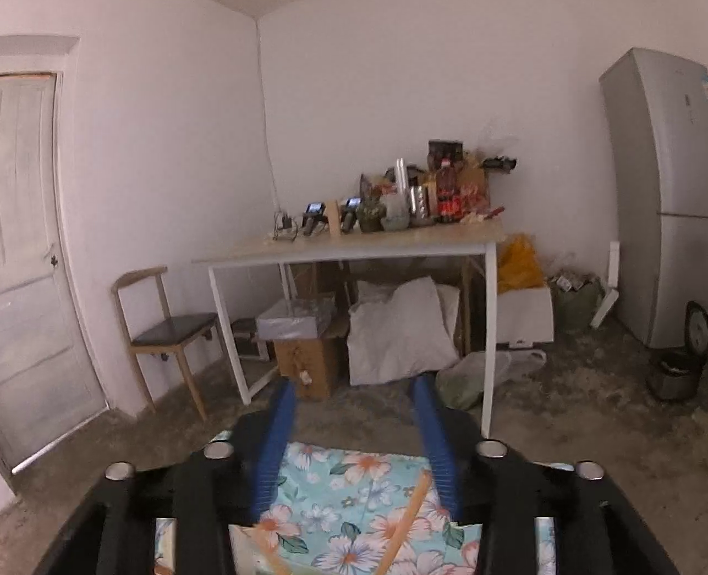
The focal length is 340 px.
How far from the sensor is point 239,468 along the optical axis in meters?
0.07

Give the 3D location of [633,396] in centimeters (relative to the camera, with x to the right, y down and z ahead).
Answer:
(116.7, 43.6, 99.6)

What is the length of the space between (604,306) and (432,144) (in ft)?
4.46

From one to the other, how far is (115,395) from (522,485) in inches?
76.72

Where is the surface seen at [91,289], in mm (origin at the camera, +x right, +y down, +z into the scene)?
(-1281, -8, 1284)

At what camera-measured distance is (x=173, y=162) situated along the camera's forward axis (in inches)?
66.95

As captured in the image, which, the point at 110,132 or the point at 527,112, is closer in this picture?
the point at 110,132

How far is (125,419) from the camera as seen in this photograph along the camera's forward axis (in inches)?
52.51

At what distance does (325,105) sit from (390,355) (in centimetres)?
177.6

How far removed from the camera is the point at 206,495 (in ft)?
0.20

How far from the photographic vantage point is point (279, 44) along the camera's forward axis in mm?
2175

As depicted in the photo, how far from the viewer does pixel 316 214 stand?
1561 millimetres

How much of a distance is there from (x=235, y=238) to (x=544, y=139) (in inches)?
81.96

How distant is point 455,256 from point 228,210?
1474 mm

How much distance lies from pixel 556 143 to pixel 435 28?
43.52 inches

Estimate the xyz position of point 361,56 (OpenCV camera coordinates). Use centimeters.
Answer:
(4.9, -162.6, 197.3)

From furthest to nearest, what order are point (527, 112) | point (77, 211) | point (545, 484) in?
point (527, 112) > point (77, 211) > point (545, 484)

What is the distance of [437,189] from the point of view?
1.35 metres

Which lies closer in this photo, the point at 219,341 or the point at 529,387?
the point at 529,387

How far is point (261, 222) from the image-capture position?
2.41 meters

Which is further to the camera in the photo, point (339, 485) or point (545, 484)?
point (339, 485)

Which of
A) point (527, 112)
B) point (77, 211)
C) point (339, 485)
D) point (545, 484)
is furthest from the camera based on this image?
point (527, 112)

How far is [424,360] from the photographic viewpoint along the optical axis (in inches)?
59.86
